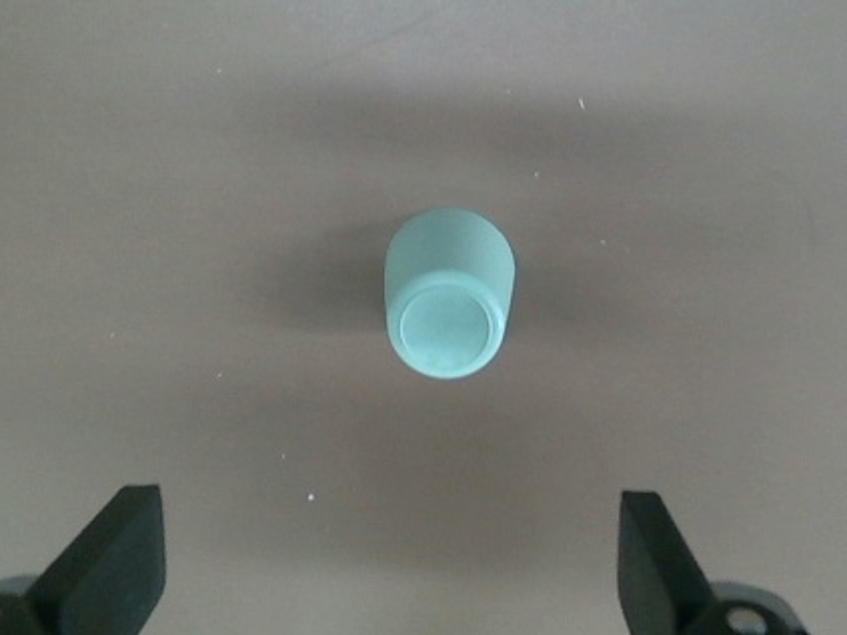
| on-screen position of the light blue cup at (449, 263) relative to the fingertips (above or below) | above |
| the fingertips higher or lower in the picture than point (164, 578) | higher |
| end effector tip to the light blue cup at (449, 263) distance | 0.218 meters |
